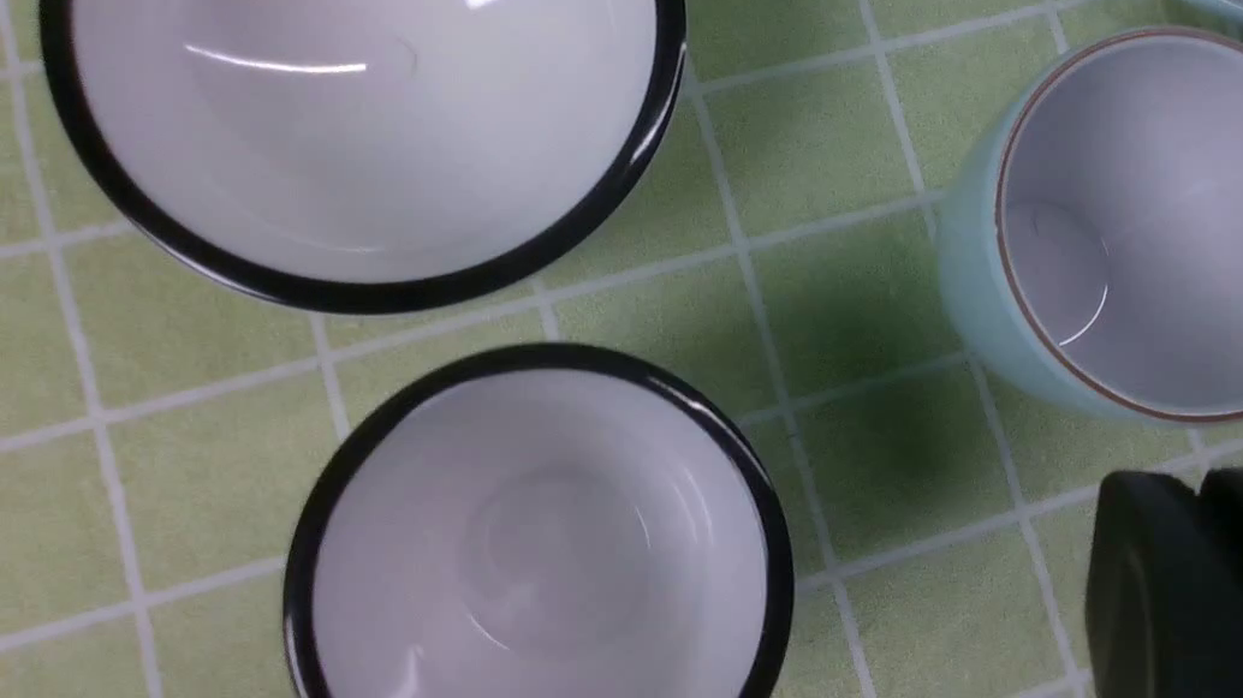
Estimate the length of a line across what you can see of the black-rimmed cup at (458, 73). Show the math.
True span ≈ 11.0 cm
Edges: (47, 73), (681, 73)
Span in pixels = 681 − 47 = 634 px
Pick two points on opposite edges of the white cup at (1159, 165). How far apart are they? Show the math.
True span ≈ 7.1 cm
Edges: (1138, 417), (1171, 29)
Span in pixels = √((1171 − 1138)² + (417 − 29)²) = 389 px
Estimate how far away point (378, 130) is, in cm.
23.8
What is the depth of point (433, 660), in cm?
20.2
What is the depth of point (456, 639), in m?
0.218
